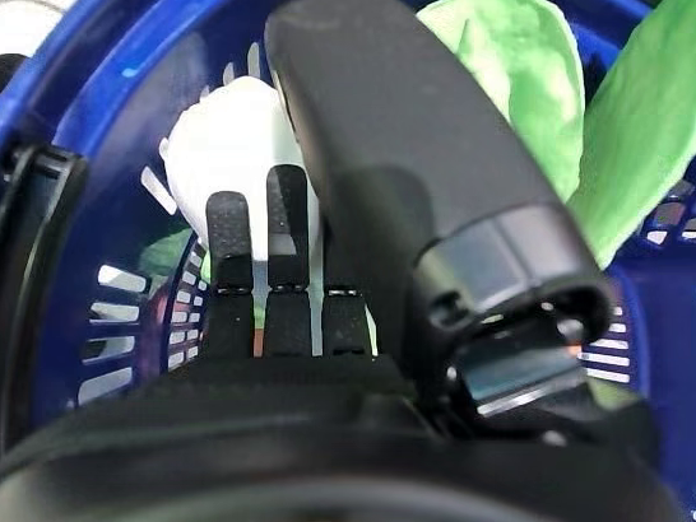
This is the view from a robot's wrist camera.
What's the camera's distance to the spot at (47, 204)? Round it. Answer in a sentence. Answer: The spot at (47, 204) lies at roughly 0.11 m from the camera.
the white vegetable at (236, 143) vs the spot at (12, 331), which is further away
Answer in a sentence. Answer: Of the white vegetable at (236, 143) and the spot at (12, 331), the one farther from the camera is the white vegetable at (236, 143).
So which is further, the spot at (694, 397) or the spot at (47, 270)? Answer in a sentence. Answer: In terms of distance to the camera, between the spot at (694, 397) and the spot at (47, 270) the larger belongs to the spot at (694, 397).
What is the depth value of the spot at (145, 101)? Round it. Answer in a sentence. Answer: Relative to the camera, the spot at (145, 101) sits at a depth of 0.14 m.
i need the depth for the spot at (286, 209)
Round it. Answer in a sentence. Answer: Looking through the camera, the spot at (286, 209) is about 0.12 m away.
